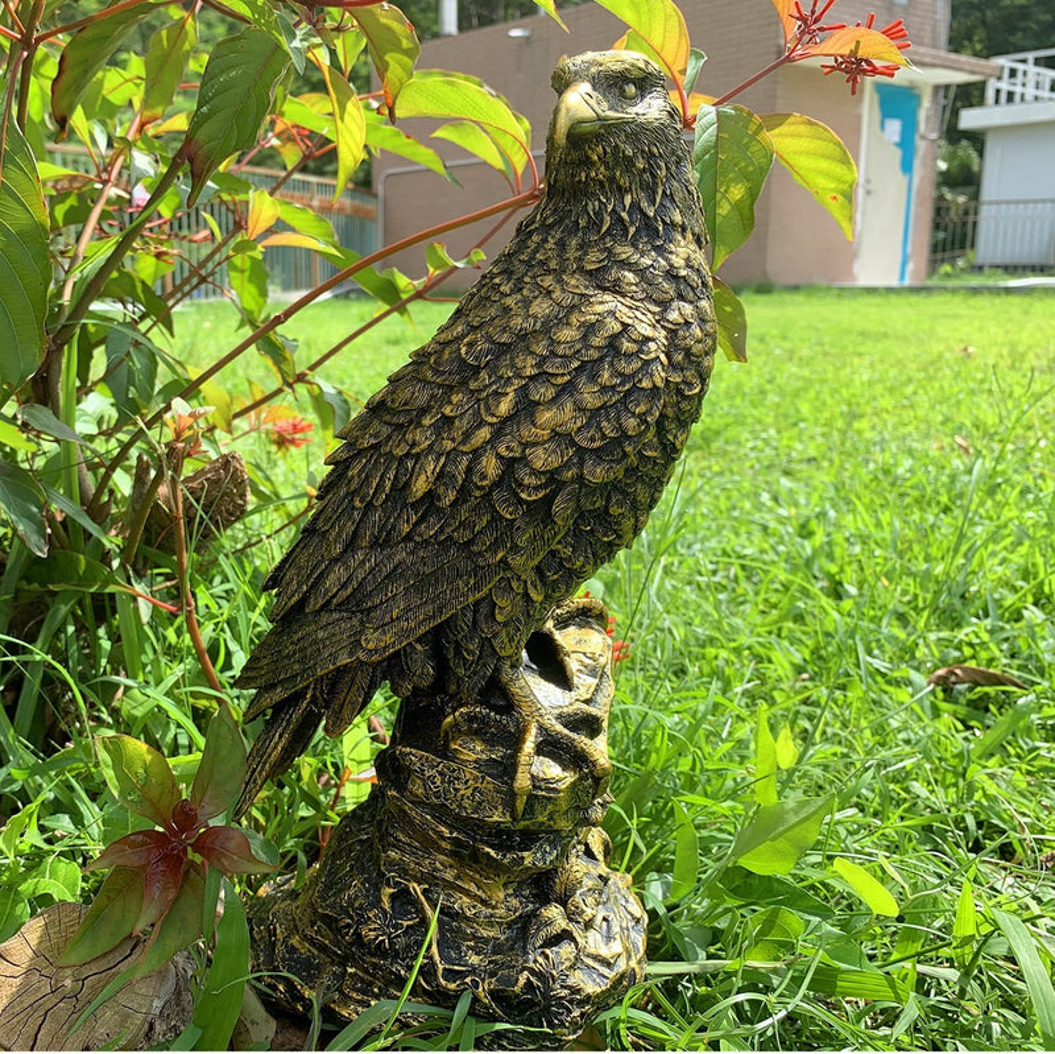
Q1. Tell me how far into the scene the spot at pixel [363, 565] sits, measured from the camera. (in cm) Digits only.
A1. 75.1

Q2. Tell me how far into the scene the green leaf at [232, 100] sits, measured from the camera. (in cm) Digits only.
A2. 72.1

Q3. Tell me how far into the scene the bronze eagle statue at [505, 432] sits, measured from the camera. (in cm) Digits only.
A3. 72.1

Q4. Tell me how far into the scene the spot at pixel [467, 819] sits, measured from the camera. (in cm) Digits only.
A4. 75.3

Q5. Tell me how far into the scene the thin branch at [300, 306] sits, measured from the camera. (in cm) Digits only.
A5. 88.4

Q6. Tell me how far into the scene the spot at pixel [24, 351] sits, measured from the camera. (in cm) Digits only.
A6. 68.1

